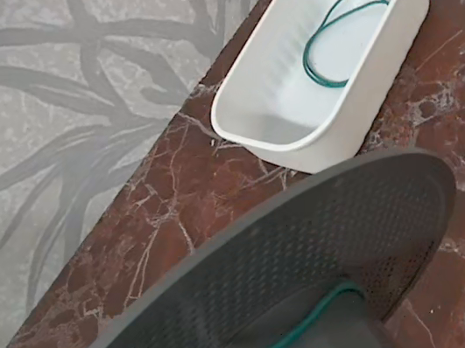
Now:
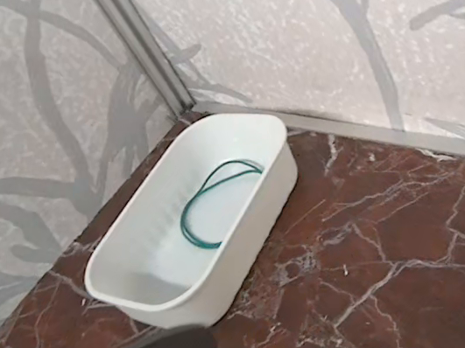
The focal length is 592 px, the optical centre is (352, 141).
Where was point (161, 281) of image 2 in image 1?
[287, 122]
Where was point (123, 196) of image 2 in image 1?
[243, 34]
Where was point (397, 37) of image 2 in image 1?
out of view
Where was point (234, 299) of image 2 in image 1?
[364, 140]
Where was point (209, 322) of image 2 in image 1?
[340, 162]
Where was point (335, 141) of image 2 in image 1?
out of view
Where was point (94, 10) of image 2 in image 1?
out of view
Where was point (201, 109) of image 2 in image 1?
out of view
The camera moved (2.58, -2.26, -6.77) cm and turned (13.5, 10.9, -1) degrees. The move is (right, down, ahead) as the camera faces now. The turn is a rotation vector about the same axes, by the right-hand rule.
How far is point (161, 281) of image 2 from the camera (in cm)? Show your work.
Same point in image 1: (287, 122)
Lens distortion: small, but non-square pixels can throw off triangulation
Estimated depth ≈ 65.6 cm
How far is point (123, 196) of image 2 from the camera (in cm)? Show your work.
Same point in image 1: (243, 34)
Lens distortion: small, but non-square pixels can throw off triangulation
Estimated depth ≈ 79.4 cm
